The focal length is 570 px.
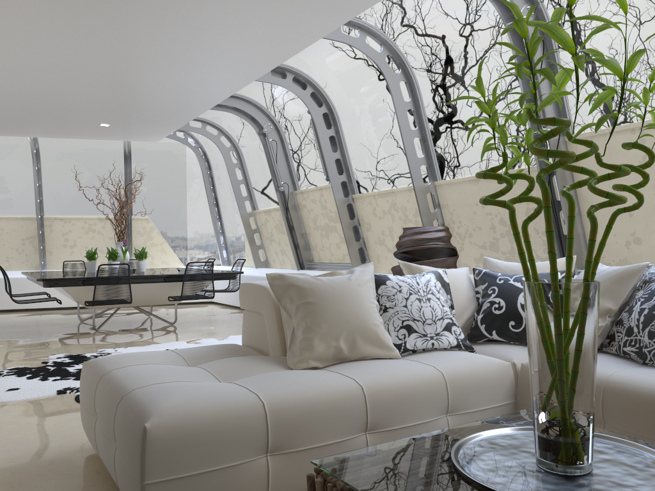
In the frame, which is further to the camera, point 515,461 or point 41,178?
point 41,178

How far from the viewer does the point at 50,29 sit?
470 centimetres

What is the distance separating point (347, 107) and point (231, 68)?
1.68 m

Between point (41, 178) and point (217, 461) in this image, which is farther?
point (41, 178)

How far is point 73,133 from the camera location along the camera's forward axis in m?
8.80

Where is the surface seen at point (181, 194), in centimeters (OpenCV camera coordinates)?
(-287, -100, 1115)

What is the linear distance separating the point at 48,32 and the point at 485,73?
12.4 feet

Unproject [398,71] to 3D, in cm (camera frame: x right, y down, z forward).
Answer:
(74, -183, 595)

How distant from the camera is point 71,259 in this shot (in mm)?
10810

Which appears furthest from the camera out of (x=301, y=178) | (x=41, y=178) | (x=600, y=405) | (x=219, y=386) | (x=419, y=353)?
(x=41, y=178)

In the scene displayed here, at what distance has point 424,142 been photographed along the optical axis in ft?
19.6

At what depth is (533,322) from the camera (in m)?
1.57

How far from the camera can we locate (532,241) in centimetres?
516

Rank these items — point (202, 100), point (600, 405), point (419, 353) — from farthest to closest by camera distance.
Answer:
point (202, 100)
point (419, 353)
point (600, 405)

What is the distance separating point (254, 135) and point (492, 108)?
7.63m

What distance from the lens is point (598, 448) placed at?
172 cm

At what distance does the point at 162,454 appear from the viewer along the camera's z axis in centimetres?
193

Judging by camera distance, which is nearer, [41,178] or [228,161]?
[228,161]

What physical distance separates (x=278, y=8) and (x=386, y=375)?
3.10m

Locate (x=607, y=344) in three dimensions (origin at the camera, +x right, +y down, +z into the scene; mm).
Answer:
(1435, 510, 2908)

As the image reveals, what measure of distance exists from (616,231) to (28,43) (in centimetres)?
522

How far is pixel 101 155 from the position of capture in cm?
1050

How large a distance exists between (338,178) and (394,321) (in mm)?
4420
